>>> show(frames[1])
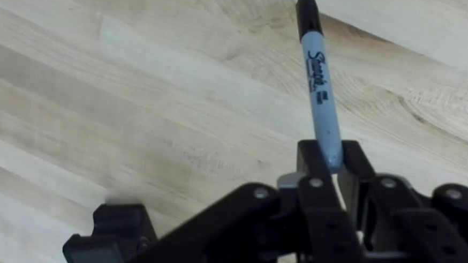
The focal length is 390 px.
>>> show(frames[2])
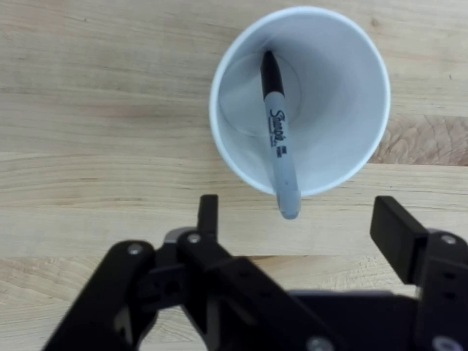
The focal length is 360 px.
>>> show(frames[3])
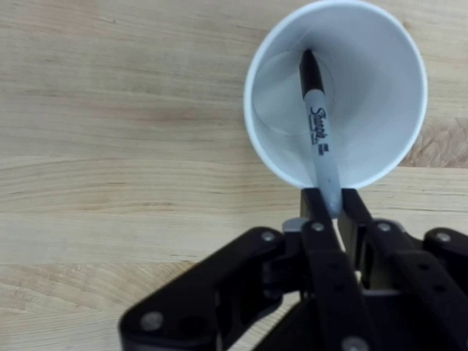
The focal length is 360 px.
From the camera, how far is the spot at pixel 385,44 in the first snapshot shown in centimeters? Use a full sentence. The distance between the lens and the spot at pixel 385,44 in the first snapshot shown is 35.6 cm.
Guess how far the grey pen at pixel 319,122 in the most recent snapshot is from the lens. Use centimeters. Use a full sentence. The camera's distance to the grey pen at pixel 319,122 in the most recent snapshot comes out to 18.1 cm.
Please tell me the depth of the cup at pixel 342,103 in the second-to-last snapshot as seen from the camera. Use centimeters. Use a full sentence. The estimated depth of the cup at pixel 342,103 in the second-to-last snapshot from the camera is 21.1 cm.
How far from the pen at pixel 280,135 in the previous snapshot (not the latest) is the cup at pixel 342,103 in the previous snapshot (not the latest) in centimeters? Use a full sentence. From the cup at pixel 342,103 in the previous snapshot (not the latest) to the pen at pixel 280,135 in the previous snapshot (not the latest) it is 4.9 cm.
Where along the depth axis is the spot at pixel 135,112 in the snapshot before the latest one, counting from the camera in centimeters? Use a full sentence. The camera's distance to the spot at pixel 135,112 in the snapshot before the latest one comes out to 26.2 cm.
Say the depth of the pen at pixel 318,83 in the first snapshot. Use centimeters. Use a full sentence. The depth of the pen at pixel 318,83 in the first snapshot is 17.7 cm.
